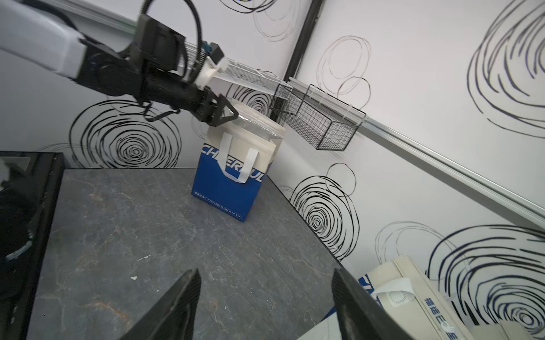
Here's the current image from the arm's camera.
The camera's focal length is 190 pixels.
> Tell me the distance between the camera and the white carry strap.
20.8 in.
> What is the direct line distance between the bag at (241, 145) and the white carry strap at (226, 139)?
1.8 in.
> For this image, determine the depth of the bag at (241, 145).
21.2 in.
